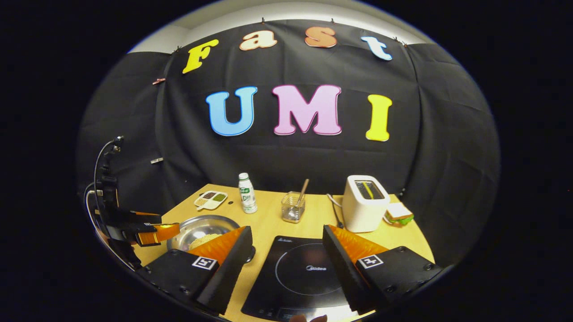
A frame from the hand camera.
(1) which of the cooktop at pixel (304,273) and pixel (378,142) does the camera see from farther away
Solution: Pixel (378,142).
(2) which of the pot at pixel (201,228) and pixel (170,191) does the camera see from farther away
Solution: Pixel (170,191).
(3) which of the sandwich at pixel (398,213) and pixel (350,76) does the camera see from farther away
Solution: Pixel (350,76).
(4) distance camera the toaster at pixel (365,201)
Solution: About 386 millimeters.
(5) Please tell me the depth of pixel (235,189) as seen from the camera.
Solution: About 830 millimeters.
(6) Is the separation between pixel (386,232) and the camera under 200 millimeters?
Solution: No.
